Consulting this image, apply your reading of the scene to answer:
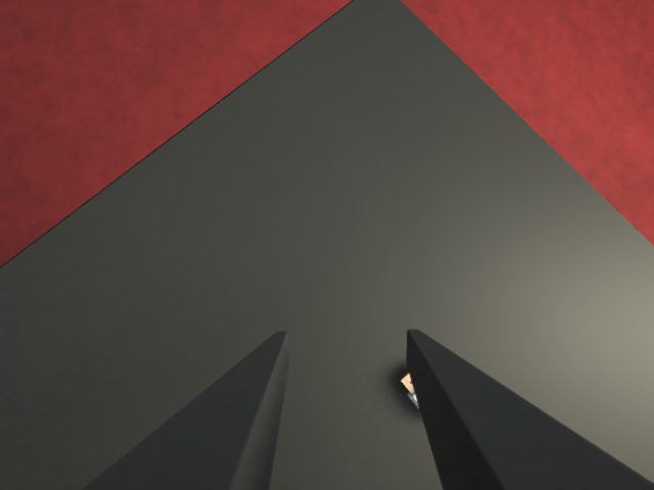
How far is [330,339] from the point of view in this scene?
0.203 meters

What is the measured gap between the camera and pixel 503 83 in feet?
4.443

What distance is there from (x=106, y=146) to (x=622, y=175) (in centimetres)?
170.4

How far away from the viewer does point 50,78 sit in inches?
44.83

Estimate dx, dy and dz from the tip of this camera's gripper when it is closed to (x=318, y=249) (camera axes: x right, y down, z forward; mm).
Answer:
(-11, -31, 86)

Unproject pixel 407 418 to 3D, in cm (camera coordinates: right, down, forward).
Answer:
(4.2, 9.1, 20.1)

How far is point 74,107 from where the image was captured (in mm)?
1131

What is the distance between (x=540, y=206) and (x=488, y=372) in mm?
106

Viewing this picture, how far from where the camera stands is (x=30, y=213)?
105.7 cm

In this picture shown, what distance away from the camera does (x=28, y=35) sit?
115.5 cm

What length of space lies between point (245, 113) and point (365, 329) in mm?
140

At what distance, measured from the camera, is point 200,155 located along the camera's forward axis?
21.3 cm

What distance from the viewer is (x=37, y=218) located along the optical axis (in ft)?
3.467

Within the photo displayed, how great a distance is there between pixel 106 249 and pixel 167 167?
0.053 meters

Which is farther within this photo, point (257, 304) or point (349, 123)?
point (349, 123)

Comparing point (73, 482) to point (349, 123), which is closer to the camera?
point (73, 482)

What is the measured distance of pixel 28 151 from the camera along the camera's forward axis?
1089mm

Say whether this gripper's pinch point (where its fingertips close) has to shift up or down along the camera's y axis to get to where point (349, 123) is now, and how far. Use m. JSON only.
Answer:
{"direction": "up", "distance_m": 0.107}

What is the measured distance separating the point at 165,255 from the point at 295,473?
12.8 centimetres

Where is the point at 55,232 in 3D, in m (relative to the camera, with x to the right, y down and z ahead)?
(-0.139, -0.007, 0.195)

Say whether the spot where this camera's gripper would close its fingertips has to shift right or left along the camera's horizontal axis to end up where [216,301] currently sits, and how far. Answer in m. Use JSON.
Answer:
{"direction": "left", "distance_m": 0.064}

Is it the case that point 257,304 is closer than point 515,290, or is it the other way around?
point 257,304

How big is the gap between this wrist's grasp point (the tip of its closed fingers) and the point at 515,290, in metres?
0.142

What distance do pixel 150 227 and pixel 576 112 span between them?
5.256ft

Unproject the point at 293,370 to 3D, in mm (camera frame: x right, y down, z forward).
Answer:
(-17, 65, 198)
